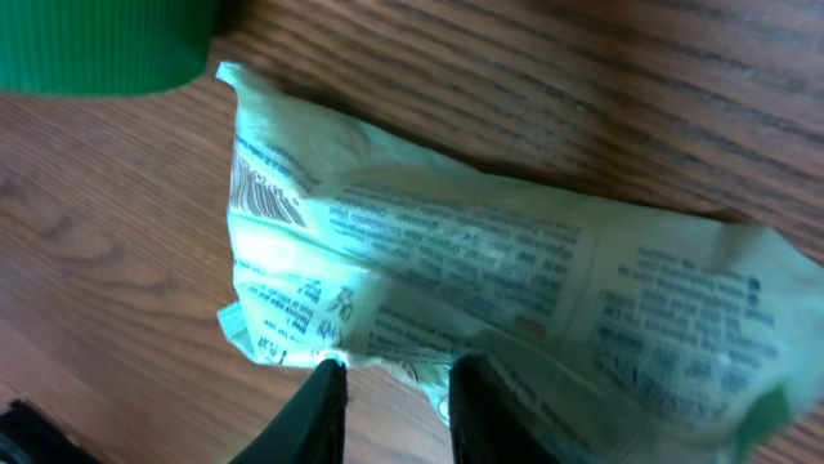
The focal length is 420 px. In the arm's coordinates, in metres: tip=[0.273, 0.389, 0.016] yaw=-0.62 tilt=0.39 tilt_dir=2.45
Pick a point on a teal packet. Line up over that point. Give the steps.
Teal packet: at (636, 309)
Where the gripper would land: (410, 378)
Offset right in the image: about 0.042 m
Offset up in the image: about 0.025 m
Image right, in the arm's axes = (cos(yaw), sin(yaw)) = (cos(-0.62), sin(-0.62)) = (0.814, -0.581)
Image up, in the arm's axes = (-sin(yaw), cos(yaw)) = (0.581, 0.814)
Move = offset right * image right + offset up * image up = 0.042 * (0.814, -0.581) + 0.025 * (0.581, 0.814) = (0.049, -0.004) m
Target = tip + move = (0.273, 0.389) + (0.049, -0.004) = (0.322, 0.385) m
Length of the move = sqrt(0.049^2 + (-0.004)^2) = 0.049 m
Lined up before moving (within 0.02 m)? 0.049 >= 0.02, so no
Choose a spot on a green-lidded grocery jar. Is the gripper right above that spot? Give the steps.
Green-lidded grocery jar: at (84, 47)
Where the gripper would land: (410, 378)
Offset right in the image: about -0.049 m
Offset up in the image: about 0.071 m
Image right, in the arm's axes = (cos(yaw), sin(yaw)) = (cos(-0.62), sin(-0.62)) = (0.814, -0.581)
Image up, in the arm's axes = (-sin(yaw), cos(yaw)) = (0.581, 0.814)
Move = offset right * image right + offset up * image up = -0.049 * (0.814, -0.581) + 0.071 * (0.581, 0.814) = (0.001, 0.086) m
Target = tip + move = (0.273, 0.389) + (0.001, 0.086) = (0.274, 0.475) m
Length of the move = sqrt(0.001^2 + 0.086^2) = 0.086 m
Lined up (within 0.02 m)? 0.086 >= 0.02, so no
